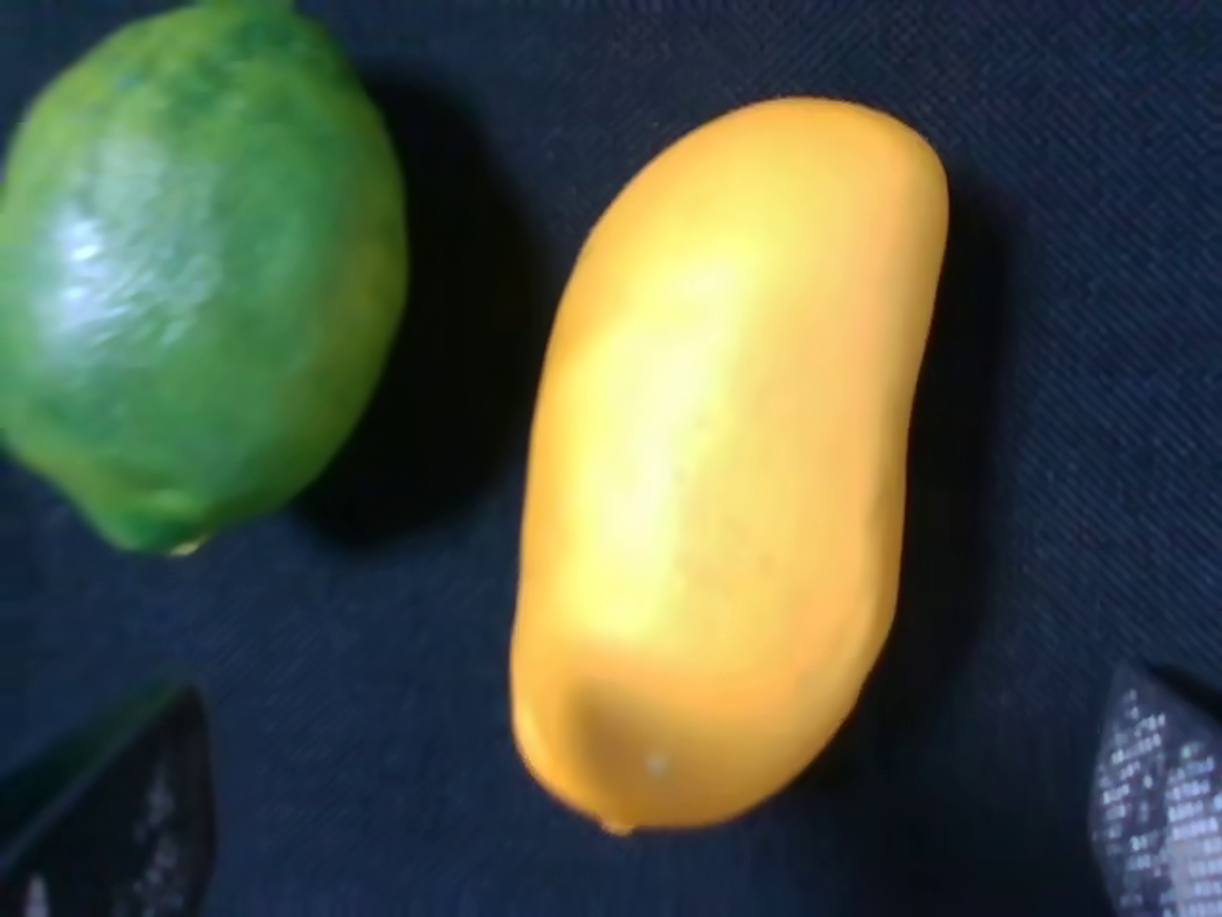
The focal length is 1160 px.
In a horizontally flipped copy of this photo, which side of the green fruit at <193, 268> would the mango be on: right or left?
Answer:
left
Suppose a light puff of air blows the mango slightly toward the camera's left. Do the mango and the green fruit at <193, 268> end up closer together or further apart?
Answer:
closer together
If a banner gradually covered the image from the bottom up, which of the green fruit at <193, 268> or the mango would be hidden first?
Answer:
the mango
